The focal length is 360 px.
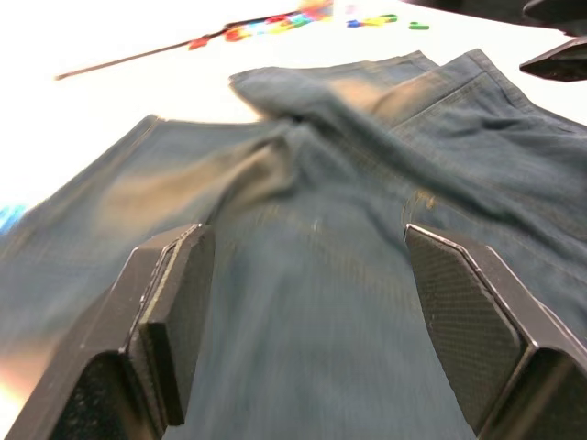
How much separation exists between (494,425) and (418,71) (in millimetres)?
434

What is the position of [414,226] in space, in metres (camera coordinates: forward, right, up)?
(0.098, 0.034, -0.003)

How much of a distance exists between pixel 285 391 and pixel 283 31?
1.807ft

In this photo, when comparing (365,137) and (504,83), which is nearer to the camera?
(365,137)

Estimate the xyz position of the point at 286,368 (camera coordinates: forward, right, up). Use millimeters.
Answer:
(171, -2, -72)

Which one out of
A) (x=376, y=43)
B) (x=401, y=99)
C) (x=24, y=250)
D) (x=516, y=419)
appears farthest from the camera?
(x=376, y=43)

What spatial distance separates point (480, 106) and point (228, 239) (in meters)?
0.28

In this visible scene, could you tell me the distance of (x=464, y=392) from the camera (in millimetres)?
70

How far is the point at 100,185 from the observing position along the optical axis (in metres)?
0.28

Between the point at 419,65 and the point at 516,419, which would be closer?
the point at 516,419

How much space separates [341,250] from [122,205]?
0.529ft

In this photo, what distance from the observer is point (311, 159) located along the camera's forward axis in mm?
286

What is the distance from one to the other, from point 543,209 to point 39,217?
13.87 inches

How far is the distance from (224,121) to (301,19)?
358 millimetres

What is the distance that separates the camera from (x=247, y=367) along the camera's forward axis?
171 mm

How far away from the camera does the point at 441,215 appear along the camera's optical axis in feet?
0.79

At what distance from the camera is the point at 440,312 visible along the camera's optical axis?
0.08 meters

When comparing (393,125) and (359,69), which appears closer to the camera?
(393,125)

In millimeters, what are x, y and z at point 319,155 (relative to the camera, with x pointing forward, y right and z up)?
(290, 24, 51)

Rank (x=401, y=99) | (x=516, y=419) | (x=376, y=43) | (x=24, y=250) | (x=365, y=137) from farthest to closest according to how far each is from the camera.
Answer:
(x=376, y=43) → (x=401, y=99) → (x=365, y=137) → (x=24, y=250) → (x=516, y=419)

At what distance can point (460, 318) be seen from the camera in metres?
0.07

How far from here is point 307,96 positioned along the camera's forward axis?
0.34 m

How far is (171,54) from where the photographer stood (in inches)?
19.80
